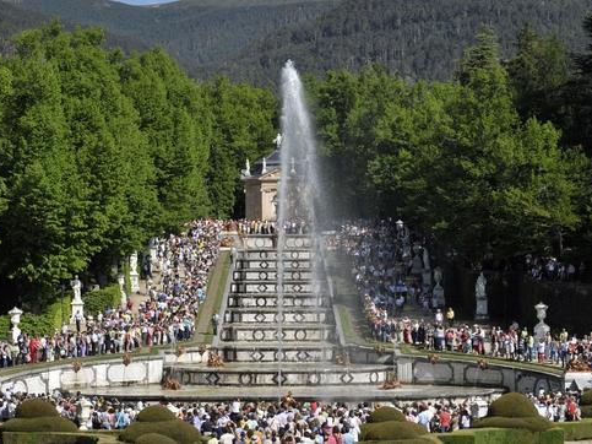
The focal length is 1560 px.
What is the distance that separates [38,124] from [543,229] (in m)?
24.6

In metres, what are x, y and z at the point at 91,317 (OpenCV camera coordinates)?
(-10.06, 4.67, 76.54)

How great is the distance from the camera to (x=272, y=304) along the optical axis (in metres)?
78.2

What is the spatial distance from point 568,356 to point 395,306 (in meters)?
19.1

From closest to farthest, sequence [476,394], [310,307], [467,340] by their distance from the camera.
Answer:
[476,394]
[467,340]
[310,307]

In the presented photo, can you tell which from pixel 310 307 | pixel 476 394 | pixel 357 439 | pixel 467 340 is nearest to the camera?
pixel 357 439

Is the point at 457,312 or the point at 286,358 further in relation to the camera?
the point at 457,312

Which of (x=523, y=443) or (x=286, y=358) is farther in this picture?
(x=286, y=358)

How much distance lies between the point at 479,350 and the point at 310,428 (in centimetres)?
2458

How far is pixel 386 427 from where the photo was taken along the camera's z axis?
40.0 metres

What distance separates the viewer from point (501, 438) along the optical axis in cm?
4283

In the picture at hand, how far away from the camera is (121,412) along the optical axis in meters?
46.3

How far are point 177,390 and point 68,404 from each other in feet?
37.7

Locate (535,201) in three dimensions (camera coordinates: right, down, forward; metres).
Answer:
(11.34, -0.96, 74.35)

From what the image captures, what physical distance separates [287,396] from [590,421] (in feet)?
33.3

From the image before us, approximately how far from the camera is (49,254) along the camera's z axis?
7338 centimetres

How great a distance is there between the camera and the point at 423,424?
44627 mm

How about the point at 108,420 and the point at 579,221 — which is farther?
the point at 579,221

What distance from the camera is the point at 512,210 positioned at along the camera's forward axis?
7420 cm

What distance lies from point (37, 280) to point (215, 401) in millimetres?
21485

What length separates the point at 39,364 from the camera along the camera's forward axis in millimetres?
61999

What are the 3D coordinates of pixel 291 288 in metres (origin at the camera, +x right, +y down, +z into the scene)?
(-0.25, 3.41, 79.70)

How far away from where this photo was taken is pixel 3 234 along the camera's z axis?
240 feet
